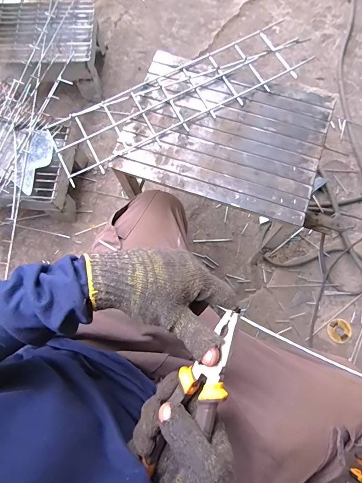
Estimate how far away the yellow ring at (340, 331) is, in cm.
84.8
